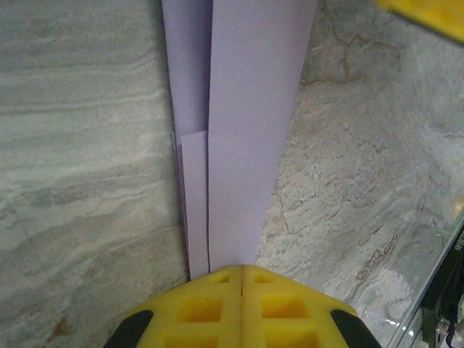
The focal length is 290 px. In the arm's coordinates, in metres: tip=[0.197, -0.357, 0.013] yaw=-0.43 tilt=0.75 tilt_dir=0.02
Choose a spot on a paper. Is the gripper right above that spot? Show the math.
Paper: at (246, 109)
Going straight down, the gripper lands at: (235, 278)
Offset right in the picture ≈ 0.003 m
Offset up in the picture ≈ 0.055 m
Picture right, in the arm's axes = (cos(yaw), sin(yaw)) = (cos(-0.43), sin(-0.43)) = (0.909, -0.417)
Picture up, in the arm's axes = (-sin(yaw), cos(yaw)) = (0.417, 0.909)
Move = offset right × picture right + offset up × picture up = 0.003 × (0.909, -0.417) + 0.055 × (0.417, 0.909) = (0.026, 0.049) m
Target = tip + move = (0.197, -0.357) + (0.026, 0.049) = (0.223, -0.308) m
Length of the move = √(0.026² + 0.049²) = 0.055 m
Lined up (within 0.02 m)? 0.055 ≥ 0.02, so no
